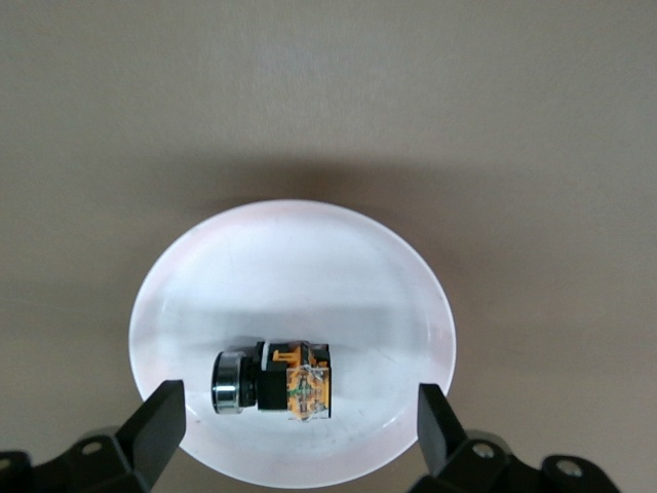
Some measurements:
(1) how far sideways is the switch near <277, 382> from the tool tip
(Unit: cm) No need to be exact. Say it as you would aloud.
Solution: left two centimetres
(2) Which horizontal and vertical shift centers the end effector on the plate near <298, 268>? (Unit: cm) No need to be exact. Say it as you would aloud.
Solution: left one centimetre, up four centimetres
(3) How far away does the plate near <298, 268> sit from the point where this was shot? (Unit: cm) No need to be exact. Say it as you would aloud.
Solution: twenty-three centimetres
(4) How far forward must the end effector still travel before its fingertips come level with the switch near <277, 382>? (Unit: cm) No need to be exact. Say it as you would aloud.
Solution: five centimetres
